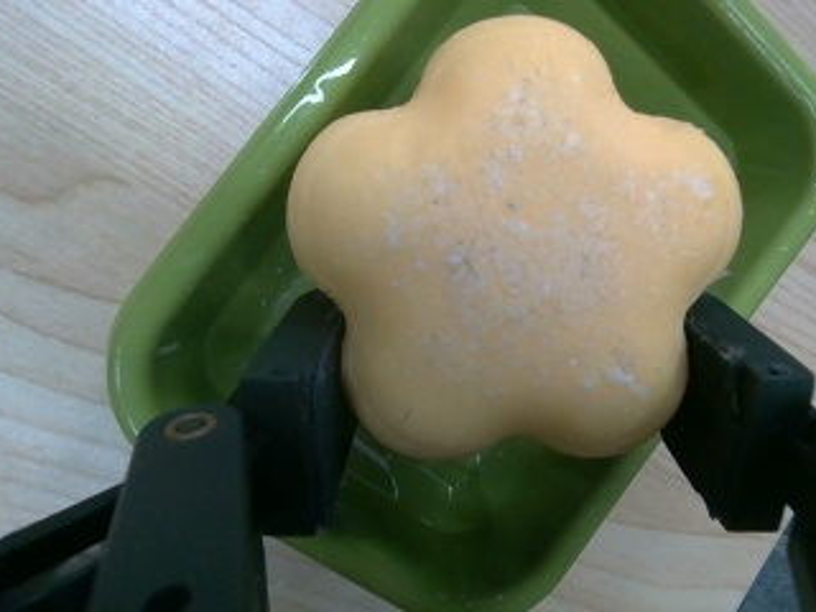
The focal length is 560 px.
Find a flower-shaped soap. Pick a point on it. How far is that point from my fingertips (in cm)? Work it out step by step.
Where the fingertips would meet: pixel (514, 348), depth ≈ 11.2 cm
Flower-shaped soap: pixel (513, 212), depth ≈ 7.1 cm
Forward = object depth - fingertip depth = 7.1 - 11.2 = -4.1 cm
Right of the fingertips ≈ -0.3 cm
Down from the fingertips ≈ -2.0 cm
Total distance = √(forward² + right² + down²) = √((-4.1)² + (-0.3)² + (-2.0)²) = 4.6 cm
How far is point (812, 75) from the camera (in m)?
0.11
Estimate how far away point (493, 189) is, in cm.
7.1
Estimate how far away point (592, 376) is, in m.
0.08
